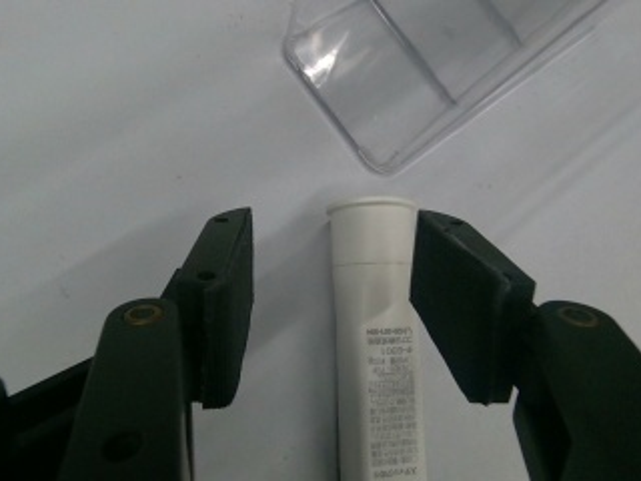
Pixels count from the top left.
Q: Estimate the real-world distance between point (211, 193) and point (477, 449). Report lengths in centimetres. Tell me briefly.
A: Roughly 11.8 centimetres in a straight line.
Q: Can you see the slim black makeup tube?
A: No
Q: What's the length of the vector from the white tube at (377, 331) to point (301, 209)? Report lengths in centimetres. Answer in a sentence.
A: It's about 4.5 centimetres.
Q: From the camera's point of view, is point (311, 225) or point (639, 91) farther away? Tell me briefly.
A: Looks like point (639, 91).
